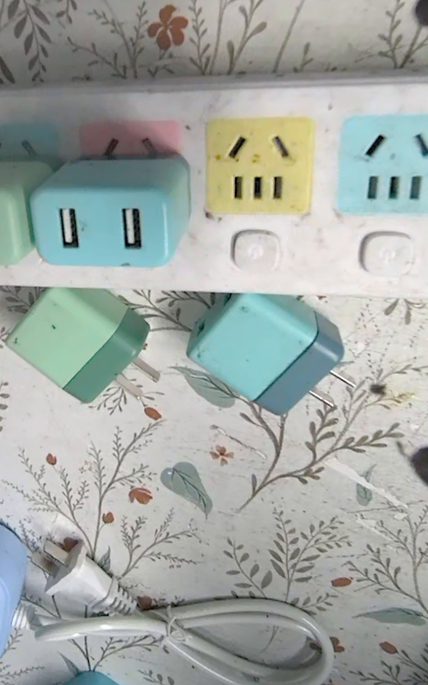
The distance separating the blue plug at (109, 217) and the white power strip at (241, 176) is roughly 0.057 metres.
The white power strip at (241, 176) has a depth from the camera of 0.196 metres.
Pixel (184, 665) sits 0.377 metres from the camera.
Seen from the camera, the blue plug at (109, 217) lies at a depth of 0.160 metres.
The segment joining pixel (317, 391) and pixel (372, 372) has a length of 0.024 metres.
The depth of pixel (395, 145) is 0.189 metres.
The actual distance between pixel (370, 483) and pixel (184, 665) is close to 0.169 metres.
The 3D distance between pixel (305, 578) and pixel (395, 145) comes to 0.234 metres.
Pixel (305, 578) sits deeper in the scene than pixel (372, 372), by 0.065 metres.
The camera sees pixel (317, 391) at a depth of 0.269 metres.
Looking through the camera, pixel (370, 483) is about 0.299 metres away.
